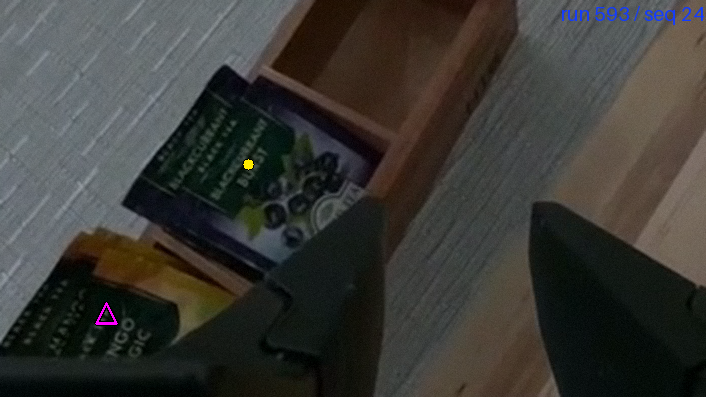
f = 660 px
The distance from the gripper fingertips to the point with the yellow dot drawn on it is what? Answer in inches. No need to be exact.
Around 6 in.

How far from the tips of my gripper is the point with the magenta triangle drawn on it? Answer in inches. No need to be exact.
Around 7 in.

